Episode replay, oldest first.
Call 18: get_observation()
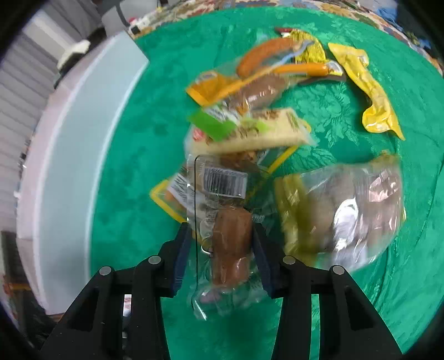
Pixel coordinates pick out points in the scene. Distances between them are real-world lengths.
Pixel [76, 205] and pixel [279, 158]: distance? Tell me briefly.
24.0 centimeters
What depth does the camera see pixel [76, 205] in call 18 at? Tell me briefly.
15.9 centimeters, roughly.
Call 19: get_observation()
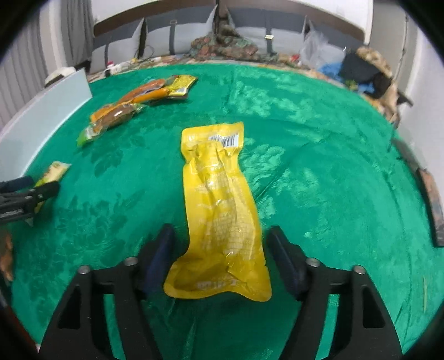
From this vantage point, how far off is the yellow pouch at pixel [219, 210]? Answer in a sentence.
Its depth is about 11.5 centimeters.
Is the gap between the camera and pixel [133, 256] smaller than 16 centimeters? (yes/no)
yes
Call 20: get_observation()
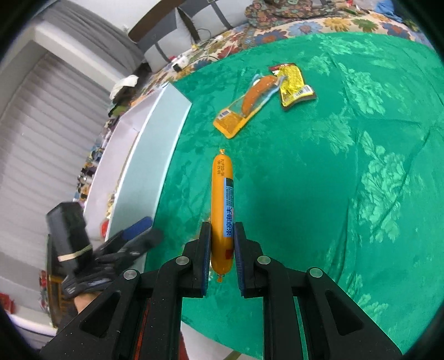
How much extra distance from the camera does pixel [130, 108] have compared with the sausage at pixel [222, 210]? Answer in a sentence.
Depth difference is 97.1 centimeters.
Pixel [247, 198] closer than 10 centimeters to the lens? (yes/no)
no
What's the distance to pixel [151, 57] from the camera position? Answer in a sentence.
Pixel [151, 57] sits about 115.1 centimeters away.
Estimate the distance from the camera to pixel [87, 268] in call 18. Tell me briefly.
16.9 centimeters, roughly.
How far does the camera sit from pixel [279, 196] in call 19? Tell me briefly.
Close to 14.2 centimeters.
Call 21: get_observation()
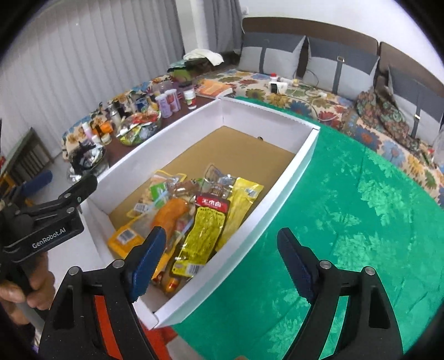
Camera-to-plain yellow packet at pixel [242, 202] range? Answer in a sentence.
The plain yellow packet at pixel [242, 202] sits about 32.5 centimeters away.
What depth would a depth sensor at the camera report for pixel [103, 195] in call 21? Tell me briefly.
32.9 centimeters from the camera.
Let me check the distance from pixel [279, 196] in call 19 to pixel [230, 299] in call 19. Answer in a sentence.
I'd say 9.2 centimeters.
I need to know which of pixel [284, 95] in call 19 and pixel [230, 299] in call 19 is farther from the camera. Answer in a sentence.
It would be pixel [284, 95] in call 19.
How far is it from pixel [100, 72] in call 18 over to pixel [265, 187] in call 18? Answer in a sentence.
That's roughly 25.3 centimeters.
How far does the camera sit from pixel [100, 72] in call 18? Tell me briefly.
Looks like 15.3 centimeters.
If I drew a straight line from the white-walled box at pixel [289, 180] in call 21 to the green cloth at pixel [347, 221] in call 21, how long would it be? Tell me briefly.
Best guess: 18.1 centimeters.
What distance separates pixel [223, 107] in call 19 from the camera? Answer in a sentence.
It's 23.7 centimeters away.
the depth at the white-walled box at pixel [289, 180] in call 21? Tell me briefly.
Estimated at 25.4 centimeters.
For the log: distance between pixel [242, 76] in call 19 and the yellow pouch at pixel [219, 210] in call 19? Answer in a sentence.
I'd say 35.6 centimeters.
